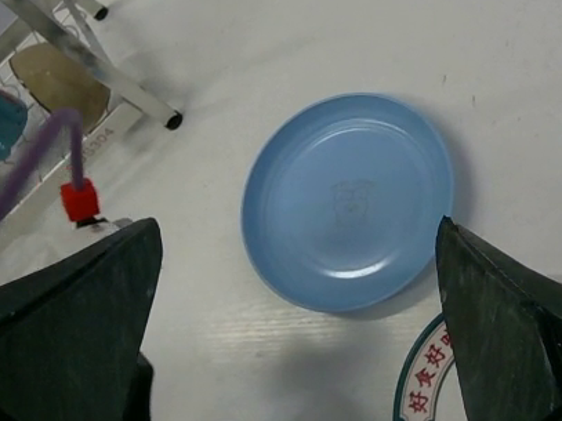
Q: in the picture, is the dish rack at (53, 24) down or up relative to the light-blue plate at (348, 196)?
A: up
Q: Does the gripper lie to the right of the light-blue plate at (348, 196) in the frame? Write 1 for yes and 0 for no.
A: 0
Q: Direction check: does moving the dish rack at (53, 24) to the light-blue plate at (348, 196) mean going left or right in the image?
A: right
